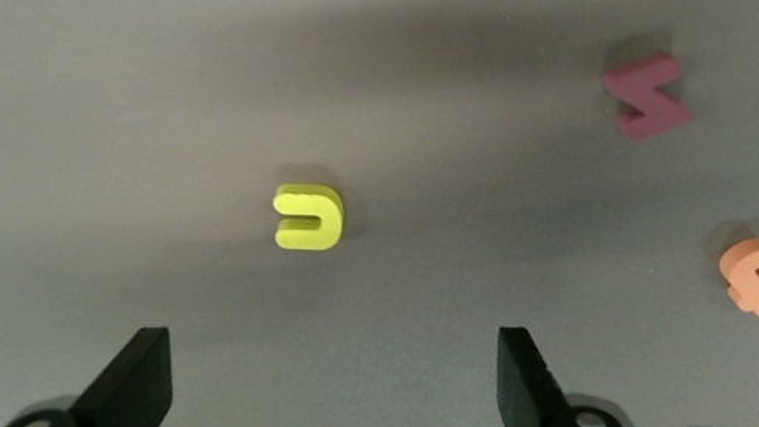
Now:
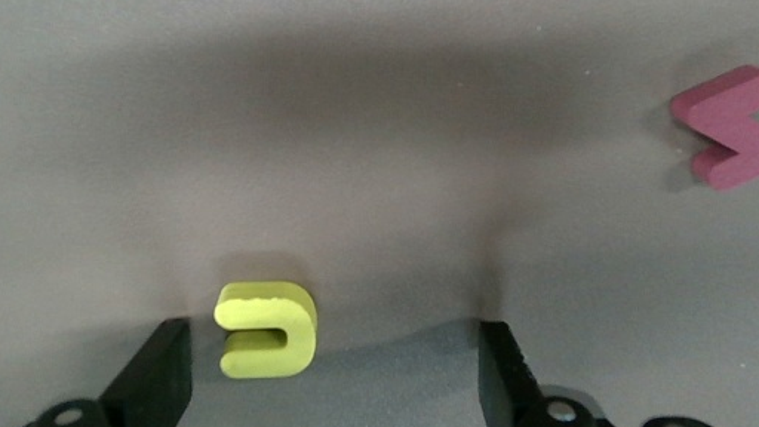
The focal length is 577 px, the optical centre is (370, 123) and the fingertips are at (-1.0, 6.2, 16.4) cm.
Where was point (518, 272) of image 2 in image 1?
[489, 190]
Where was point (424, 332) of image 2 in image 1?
[419, 227]
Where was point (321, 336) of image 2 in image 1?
[346, 225]
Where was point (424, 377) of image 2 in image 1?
[417, 261]
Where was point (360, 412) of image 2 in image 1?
[372, 281]
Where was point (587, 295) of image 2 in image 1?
[538, 210]
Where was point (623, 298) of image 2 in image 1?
[564, 215]
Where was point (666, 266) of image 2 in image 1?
[595, 193]
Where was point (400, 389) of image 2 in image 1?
[400, 268]
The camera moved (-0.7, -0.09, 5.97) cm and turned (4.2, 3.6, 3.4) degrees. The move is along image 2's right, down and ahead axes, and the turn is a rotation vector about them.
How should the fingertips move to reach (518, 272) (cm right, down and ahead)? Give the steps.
In image 1: (489, 190)
Lens distortion: small
Corrected for the turn = (489, 190) rotated by (-4.2, -3.6, -3.4) degrees = (458, 226)
Disparity in x = 458 − 518 = -60 px
Pixels from centre = 458 − 370 = 88 px
Depth = (focal length × move right − pixels from centre × move ahead) / disparity = (577 × (-0.7) − 88 × 5.97) / (-60) = (-403.9 − 525.36) / (-60) = -929.26 / (-60) = 15.5 cm
Right of the camera = (x − centre x) × depth / focal length = (518 − 370) × 15.5 / 577 = 4.0 cm
Down from the camera = (y − centre y) × depth / focal length = (272 − 123) × 15.5 / 577 = 4.0 cm
Offset = (right, down, depth) − fingertips = (4.0, 4.0, 15.5) − (-1.0, 6.2, 16.4) = (5.0, -2.2, -0.9) cm
Would the fingertips close on that exact spot? no
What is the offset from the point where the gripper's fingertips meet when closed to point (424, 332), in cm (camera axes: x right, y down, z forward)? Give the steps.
In image 1: (419, 227)
Lens distortion: small
Corrected for the turn = (419, 227) rotated by (-4.2, -3.6, -3.4) degrees = (391, 269)
Disparity in y = 269 − 332 = -63 px
Pixels from centre = 269 − 123 = 146 px
Depth = (focal length × move down − pixels from centre × move ahead) / disparity = (577 × (-0.09) − 146 × 5.97) / (-63) = (-51.93 − 871.62) / (-63) = -923.55 / (-63) = 14.7 cm
Right of the camera = (x − centre x) × depth / focal length = (424 − 370) × 14.7 / 577 = 1.4 cm
Down from the camera = (y − centre y) × depth / focal length = (332 − 123) × 14.7 / 577 = 5.3 cm
Offset = (right, down, depth) − fingertips = (1.4, 5.3, 14.7) − (-1.0, 6.2, 16.4) = (2.4, -0.9, -1.7) cm
Would the fingertips close on that exact spot? maybe
